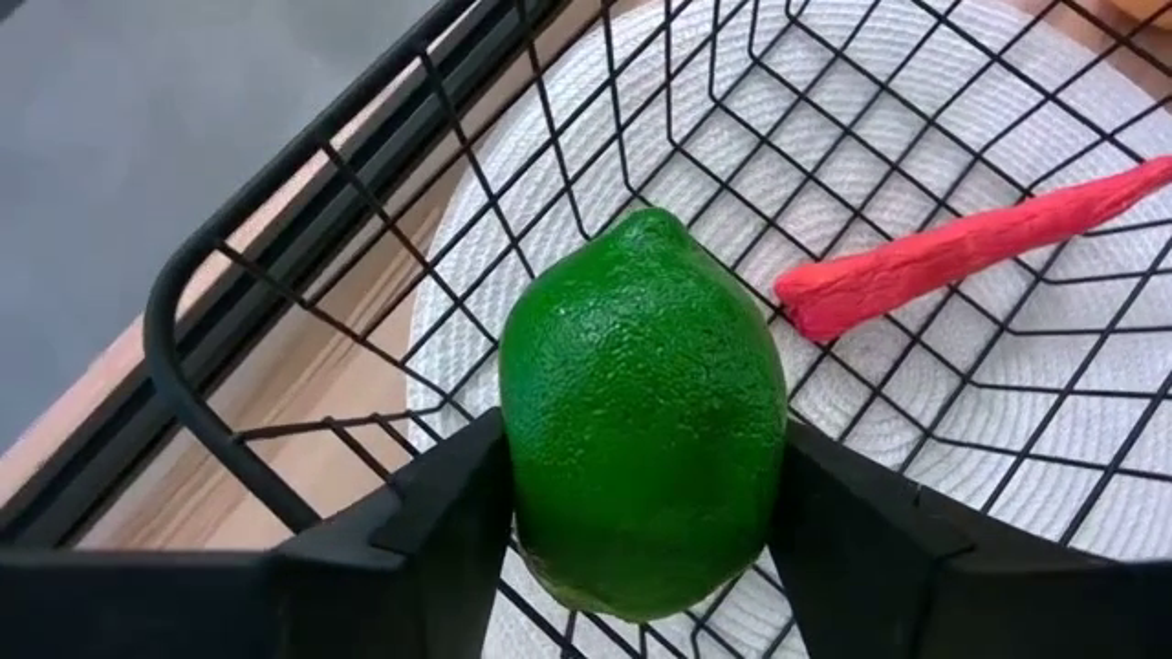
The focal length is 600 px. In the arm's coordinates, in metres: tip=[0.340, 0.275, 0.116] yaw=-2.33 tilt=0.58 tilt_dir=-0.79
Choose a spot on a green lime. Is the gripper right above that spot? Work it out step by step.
Green lime: at (640, 412)
Spot straight below the gripper: (644, 438)
Error right in the image: about -0.003 m
Error up in the image: about 0.002 m
Image right, in the arm's axes = (cos(yaw), sin(yaw)) = (cos(-2.33), sin(-2.33)) = (-0.688, -0.725)
Image up, in the arm's axes = (-sin(yaw), cos(yaw)) = (0.725, -0.688)
Move = error right * image right + error up * image up = -0.003 * (-0.688, -0.725) + 0.002 * (0.725, -0.688) = (0.004, 0.001) m
Target = tip + move = (0.340, 0.275) + (0.004, 0.001) = (0.344, 0.276) m
Length of the move = sqrt(0.004^2 + 0.001^2) = 0.004 m
Lined up (within 0.02 m)? 0.004 < 0.02, so yes
